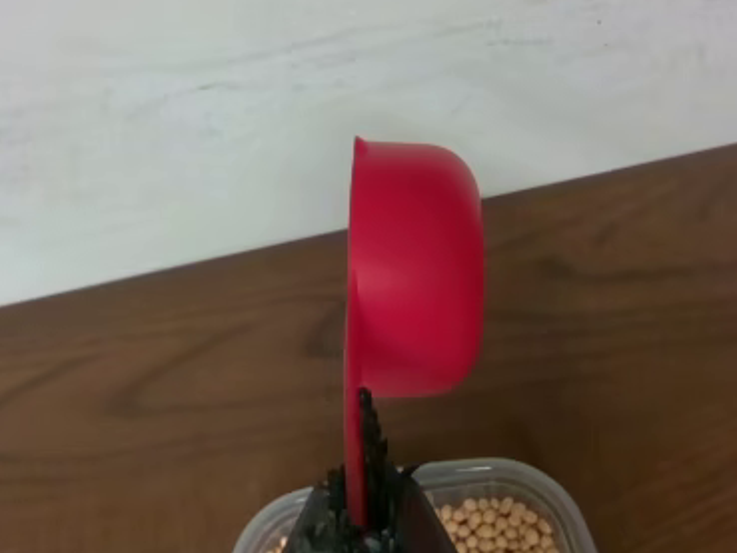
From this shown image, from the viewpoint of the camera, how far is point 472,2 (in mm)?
374

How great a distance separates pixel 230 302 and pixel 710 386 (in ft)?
1.032

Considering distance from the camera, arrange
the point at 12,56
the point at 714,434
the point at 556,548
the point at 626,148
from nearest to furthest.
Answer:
the point at 556,548 < the point at 12,56 < the point at 714,434 < the point at 626,148

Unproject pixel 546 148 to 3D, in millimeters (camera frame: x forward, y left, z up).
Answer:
(473, -127, 91)

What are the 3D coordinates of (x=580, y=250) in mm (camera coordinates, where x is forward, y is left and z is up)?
(457, -147, 18)

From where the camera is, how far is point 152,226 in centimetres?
45.3

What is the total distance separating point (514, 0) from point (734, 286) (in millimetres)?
230

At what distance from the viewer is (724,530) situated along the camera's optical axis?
33.6 cm

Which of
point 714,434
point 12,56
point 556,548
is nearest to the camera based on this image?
point 556,548

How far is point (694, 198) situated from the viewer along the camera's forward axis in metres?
0.475

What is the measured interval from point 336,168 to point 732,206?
28.2 centimetres

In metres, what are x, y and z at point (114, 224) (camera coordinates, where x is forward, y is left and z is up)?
(0.444, 0.176, 0.036)

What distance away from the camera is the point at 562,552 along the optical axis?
285mm

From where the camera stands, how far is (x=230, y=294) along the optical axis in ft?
1.529

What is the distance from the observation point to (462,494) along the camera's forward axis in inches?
12.03

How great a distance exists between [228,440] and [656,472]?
25.0 centimetres

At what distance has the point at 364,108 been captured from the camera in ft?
1.358

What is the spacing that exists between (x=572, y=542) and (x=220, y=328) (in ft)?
0.881

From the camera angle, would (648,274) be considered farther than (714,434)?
Yes

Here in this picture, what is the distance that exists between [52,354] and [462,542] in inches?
12.42

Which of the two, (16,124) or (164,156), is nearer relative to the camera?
(16,124)

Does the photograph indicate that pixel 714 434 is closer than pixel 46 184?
Yes

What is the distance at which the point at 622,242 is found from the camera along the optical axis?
458 millimetres
